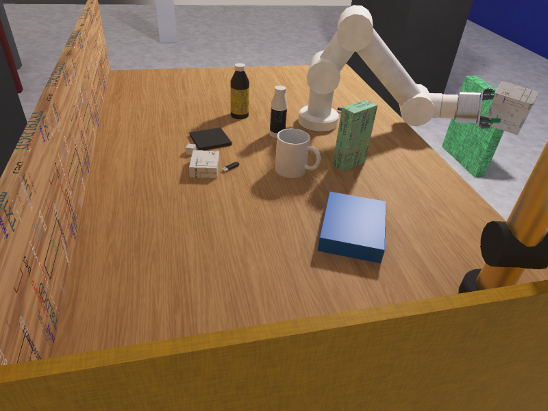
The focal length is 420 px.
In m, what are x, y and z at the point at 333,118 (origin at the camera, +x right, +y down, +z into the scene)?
(0.173, -0.253, 1.229)

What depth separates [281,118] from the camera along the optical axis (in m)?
1.16

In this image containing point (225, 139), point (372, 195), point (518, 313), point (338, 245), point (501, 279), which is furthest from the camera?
point (225, 139)

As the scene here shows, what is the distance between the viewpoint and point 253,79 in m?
1.53

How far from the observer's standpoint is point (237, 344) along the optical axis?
1.506ft

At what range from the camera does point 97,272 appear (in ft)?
2.49

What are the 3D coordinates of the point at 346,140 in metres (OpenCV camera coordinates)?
(0.175, -0.159, 1.020)

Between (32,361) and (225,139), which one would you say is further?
(225,139)

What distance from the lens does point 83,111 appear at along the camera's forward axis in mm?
1004

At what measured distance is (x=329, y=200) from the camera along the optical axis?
91.0cm

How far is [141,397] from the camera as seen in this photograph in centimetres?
48.1

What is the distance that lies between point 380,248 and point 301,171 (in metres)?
0.32

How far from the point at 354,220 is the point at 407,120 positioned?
514mm

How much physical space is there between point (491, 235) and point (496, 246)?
2.5 centimetres

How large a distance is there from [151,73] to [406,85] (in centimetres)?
89.3

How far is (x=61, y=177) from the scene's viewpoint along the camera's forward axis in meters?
0.77

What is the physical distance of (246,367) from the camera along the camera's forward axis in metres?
0.49

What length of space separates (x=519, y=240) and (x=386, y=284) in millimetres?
233

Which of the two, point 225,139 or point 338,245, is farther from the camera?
point 225,139

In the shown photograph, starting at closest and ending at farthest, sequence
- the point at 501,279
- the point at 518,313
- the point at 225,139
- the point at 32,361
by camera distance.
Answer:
the point at 32,361 → the point at 518,313 → the point at 501,279 → the point at 225,139

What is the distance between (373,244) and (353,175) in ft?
0.98

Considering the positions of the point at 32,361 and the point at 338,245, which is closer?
the point at 32,361

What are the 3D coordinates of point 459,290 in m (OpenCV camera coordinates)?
(0.336, 0.155, 0.762)
